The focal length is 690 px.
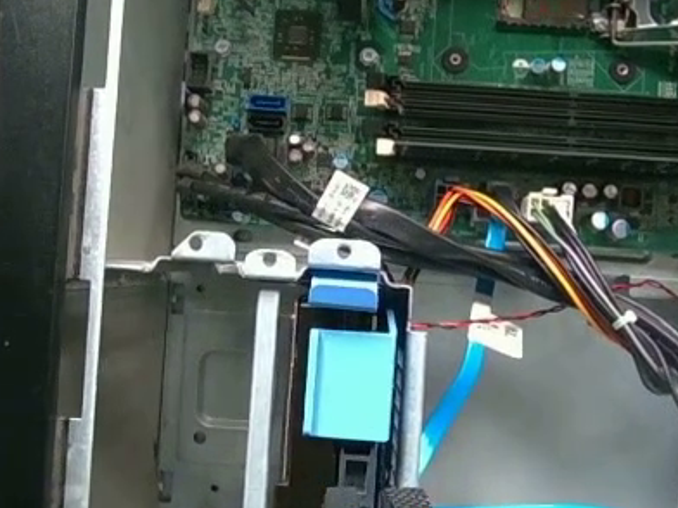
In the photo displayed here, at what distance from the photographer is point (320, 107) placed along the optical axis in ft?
1.010

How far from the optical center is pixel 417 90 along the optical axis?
0.983 ft

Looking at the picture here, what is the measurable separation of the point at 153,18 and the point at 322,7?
8.4cm

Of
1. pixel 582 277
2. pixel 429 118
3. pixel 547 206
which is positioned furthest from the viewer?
pixel 429 118

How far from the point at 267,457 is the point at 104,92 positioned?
0.096 meters

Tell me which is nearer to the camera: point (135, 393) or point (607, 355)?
point (135, 393)

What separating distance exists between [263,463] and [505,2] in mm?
233

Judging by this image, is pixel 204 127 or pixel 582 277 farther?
pixel 204 127

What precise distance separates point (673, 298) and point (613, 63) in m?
0.109

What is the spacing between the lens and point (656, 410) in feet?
1.056

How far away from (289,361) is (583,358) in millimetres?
199

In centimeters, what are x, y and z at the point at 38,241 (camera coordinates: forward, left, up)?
(15.0, 6.6, 0.3)

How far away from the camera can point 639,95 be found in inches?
11.86

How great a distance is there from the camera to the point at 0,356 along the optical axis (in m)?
0.150

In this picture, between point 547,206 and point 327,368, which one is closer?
point 327,368

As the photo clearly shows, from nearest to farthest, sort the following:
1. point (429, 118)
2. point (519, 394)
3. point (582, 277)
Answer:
point (582, 277)
point (429, 118)
point (519, 394)

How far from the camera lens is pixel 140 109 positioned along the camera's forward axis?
0.832 feet

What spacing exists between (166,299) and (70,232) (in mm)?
165

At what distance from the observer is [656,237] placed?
1.006 feet

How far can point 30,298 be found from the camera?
150mm

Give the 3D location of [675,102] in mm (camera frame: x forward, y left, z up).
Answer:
(300, -147, 66)

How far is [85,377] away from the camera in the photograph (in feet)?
0.515

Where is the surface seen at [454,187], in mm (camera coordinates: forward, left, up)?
(279, -46, 27)
